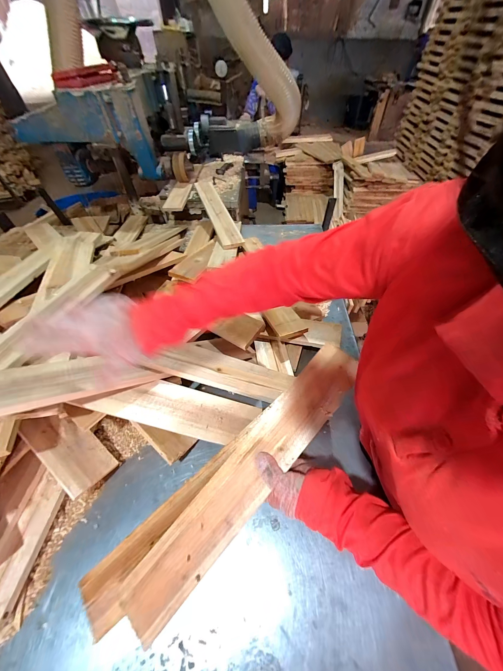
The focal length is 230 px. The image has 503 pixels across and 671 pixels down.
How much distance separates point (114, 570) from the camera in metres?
0.370

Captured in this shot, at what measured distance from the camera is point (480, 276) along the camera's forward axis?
6.27 inches

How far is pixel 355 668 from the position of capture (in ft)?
1.107

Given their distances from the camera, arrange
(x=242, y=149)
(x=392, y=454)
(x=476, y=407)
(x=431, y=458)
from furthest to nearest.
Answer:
(x=242, y=149) > (x=392, y=454) > (x=431, y=458) > (x=476, y=407)

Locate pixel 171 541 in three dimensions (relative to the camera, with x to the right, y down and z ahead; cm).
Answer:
(-11.5, 29.8, 35.5)

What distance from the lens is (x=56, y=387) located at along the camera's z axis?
0.363 meters

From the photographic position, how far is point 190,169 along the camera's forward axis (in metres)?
1.065

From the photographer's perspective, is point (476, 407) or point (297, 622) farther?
point (297, 622)

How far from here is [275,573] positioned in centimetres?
40.1

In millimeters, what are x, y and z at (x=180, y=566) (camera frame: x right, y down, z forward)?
(-98, 322, 342)

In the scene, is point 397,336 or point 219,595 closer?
point 397,336

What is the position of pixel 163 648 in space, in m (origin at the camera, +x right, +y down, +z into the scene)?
(-0.125, 0.450, 0.358)

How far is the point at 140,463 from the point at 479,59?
286.5 cm

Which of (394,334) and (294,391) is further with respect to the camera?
(294,391)

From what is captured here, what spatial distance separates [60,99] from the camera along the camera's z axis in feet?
2.549

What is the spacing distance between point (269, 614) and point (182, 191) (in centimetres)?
133.3

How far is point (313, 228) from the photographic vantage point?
101.8cm

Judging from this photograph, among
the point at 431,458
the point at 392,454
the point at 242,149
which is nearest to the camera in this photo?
the point at 431,458

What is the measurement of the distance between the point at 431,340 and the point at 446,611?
27.7 centimetres

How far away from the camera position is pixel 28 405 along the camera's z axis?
331 mm

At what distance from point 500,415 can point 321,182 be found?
256.5 centimetres

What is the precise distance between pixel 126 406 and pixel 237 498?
0.240 m

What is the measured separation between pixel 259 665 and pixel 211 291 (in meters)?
0.532
